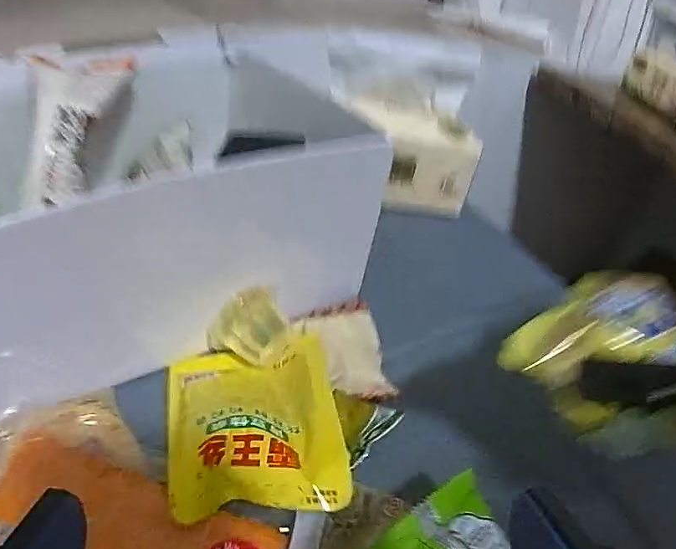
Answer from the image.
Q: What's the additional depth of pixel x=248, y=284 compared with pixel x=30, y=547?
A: 0.20 m
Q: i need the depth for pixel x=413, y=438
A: 0.27 m
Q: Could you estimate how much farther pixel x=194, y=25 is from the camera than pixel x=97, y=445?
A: 0.22 m
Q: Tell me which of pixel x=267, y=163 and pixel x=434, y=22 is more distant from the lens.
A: pixel x=434, y=22
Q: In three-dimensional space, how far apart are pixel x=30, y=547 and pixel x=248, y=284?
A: 0.21 m
